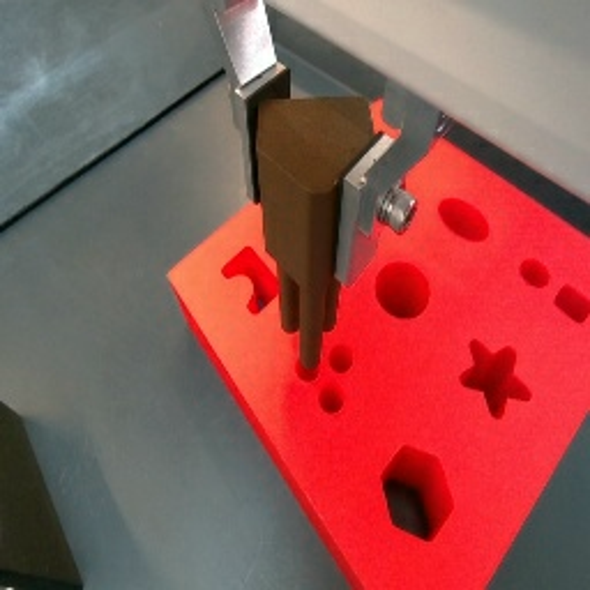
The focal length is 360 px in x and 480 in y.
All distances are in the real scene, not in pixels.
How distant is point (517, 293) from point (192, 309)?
21.1 cm

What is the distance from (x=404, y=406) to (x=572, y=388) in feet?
0.305

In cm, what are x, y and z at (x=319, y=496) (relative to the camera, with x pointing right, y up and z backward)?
(1.6, -7.8, -18.4)

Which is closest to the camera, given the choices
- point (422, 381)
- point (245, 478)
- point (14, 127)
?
point (422, 381)

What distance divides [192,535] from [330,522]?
99mm

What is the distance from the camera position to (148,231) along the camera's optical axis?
348 mm

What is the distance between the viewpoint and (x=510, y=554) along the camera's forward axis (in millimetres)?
208

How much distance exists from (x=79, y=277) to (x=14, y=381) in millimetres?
82

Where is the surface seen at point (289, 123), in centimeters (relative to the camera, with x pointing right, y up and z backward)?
(0.0, 4.4, -12.3)

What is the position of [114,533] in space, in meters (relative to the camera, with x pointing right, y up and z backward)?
(-0.112, -0.116, -0.230)

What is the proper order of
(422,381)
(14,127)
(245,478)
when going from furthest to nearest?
(14,127) > (245,478) > (422,381)

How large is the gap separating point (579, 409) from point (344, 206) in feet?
0.568

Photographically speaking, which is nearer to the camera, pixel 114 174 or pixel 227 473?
pixel 227 473

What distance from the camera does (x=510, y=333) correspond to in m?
0.216

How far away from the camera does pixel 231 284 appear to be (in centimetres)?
24.9

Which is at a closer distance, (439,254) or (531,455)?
(531,455)

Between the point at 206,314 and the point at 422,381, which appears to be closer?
the point at 422,381

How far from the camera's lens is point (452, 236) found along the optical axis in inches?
9.92

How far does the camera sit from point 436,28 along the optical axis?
0.067 metres

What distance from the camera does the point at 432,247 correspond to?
249mm

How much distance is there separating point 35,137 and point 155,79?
5.40 inches

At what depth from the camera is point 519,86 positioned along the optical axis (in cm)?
6.1

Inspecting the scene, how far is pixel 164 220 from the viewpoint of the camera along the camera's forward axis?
1.157ft
